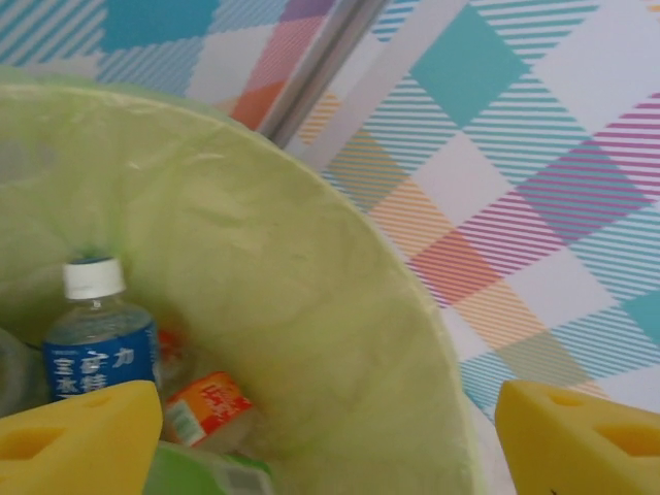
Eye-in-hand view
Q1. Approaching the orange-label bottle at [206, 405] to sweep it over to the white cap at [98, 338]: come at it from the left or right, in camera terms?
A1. Right

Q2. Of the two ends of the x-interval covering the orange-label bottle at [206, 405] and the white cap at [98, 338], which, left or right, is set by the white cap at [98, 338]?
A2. Left

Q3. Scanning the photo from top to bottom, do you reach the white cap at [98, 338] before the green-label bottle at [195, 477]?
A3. Yes

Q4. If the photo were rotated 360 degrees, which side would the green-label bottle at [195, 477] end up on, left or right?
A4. Left

